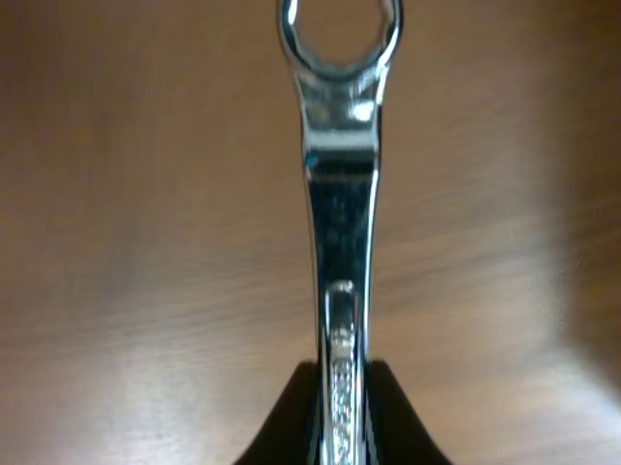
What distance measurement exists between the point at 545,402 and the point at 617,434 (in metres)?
0.050

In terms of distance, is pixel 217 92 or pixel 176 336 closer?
pixel 217 92

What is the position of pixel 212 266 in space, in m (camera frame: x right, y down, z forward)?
(-0.042, 0.015, 0.189)

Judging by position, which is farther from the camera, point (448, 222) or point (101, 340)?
point (101, 340)

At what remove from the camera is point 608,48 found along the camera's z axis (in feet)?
0.511

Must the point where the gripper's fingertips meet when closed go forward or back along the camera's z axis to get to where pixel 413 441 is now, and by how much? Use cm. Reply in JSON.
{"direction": "back", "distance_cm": 3.7}

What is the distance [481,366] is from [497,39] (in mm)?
148

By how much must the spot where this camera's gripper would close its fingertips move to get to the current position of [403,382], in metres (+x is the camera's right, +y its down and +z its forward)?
(0.038, 0.041, 0.110)

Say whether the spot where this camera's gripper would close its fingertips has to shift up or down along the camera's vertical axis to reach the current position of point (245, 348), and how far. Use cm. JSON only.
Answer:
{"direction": "down", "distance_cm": 2.1}

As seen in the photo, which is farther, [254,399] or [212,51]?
[254,399]

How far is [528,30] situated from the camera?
0.510 feet

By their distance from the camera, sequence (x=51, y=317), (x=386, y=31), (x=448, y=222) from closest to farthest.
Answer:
(x=386, y=31), (x=448, y=222), (x=51, y=317)

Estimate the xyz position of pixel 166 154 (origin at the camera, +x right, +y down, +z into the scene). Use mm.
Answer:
(-58, -32, 175)

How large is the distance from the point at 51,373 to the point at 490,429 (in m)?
0.220

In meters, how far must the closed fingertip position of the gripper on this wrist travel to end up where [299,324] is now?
0.102

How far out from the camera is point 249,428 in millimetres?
215

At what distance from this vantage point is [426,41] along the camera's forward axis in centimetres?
15.9

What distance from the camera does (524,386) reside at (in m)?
0.203

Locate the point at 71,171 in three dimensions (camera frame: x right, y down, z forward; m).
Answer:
(-0.097, -0.025, 0.179)

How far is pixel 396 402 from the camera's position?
0.229 feet

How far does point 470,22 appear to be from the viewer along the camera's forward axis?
0.156 meters

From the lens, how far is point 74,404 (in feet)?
0.700

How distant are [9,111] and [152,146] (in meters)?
0.055

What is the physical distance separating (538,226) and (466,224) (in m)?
0.033

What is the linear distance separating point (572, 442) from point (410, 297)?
0.129 m

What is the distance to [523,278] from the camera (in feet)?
0.609

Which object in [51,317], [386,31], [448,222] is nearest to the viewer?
[386,31]
